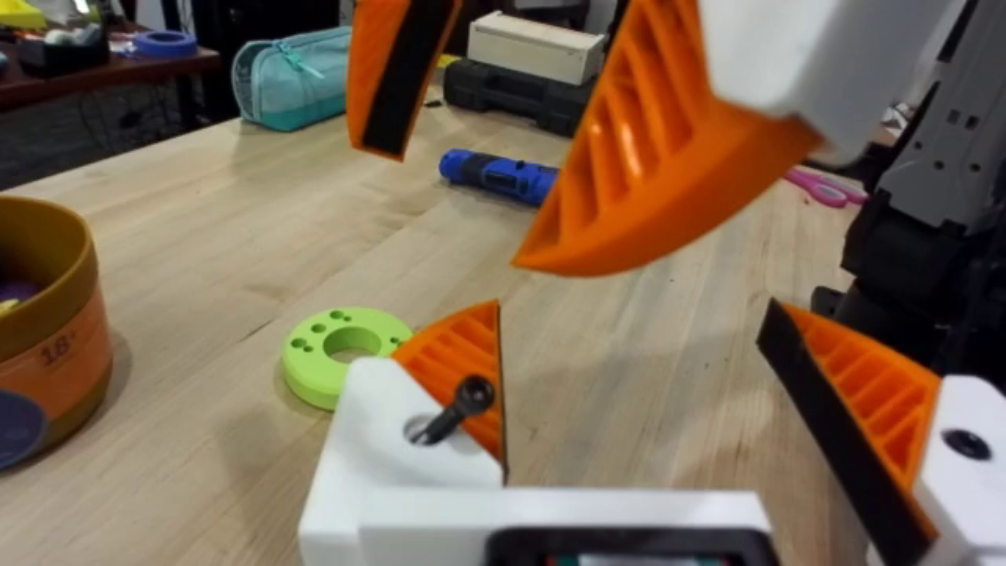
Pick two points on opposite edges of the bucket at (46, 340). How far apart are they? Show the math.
Physical span ≈ 12.9 cm
Edge pixels: (56, 206), (56, 445)
Span in pixels = 445 - 206 = 239 px
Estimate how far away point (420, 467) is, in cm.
13.7
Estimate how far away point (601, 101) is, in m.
0.107
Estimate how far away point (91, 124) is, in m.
2.381
